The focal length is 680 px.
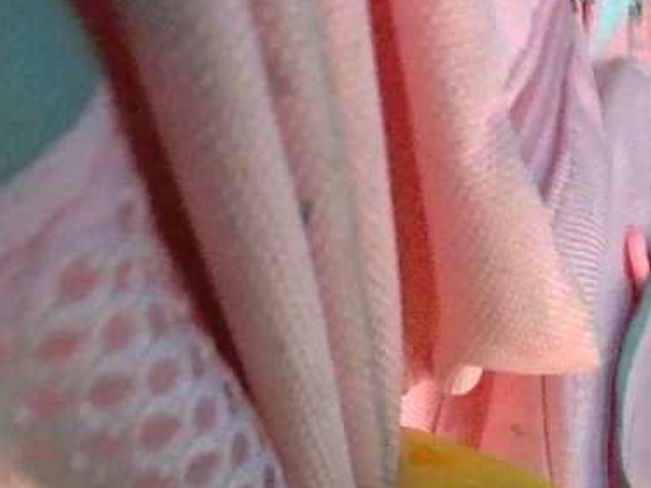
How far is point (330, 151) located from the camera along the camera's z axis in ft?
0.191

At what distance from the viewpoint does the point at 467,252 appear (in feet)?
0.281

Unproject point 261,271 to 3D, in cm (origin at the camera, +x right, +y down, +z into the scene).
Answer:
(-0.5, 0.2, 5.5)

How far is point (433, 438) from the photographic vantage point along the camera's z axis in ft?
0.276

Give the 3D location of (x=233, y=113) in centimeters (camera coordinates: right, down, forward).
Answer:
(-0.7, -1.0, 5.2)

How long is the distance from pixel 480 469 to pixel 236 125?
48mm

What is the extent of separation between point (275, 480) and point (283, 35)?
0.121 ft

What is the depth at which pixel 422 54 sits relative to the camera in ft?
0.247

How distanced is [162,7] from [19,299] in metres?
0.023

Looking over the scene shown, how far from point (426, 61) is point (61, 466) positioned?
0.055 meters

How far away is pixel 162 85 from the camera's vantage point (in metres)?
0.051

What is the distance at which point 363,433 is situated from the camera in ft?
0.213

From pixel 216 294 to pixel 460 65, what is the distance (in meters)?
0.040

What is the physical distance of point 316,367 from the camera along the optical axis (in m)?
0.059

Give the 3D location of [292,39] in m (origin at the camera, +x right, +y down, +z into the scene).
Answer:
(-0.003, -0.017, 0.055)

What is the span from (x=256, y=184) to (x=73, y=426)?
0.022 meters

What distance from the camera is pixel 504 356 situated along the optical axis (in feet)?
0.299

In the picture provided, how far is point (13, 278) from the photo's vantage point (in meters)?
0.045
